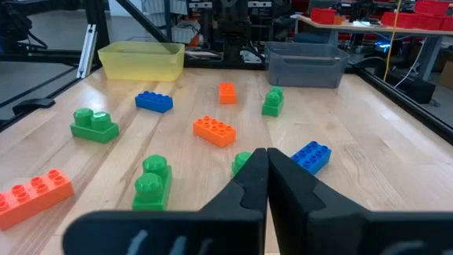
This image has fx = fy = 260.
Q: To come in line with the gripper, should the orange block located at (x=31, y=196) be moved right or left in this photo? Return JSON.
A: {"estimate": "right"}
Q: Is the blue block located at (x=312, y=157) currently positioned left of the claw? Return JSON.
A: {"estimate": false}
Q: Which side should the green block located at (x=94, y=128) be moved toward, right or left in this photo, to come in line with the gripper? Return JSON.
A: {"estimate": "right"}
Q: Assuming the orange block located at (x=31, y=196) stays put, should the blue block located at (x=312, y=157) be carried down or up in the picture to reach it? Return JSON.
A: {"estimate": "down"}
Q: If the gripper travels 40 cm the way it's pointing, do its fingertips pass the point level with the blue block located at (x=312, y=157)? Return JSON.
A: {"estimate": true}
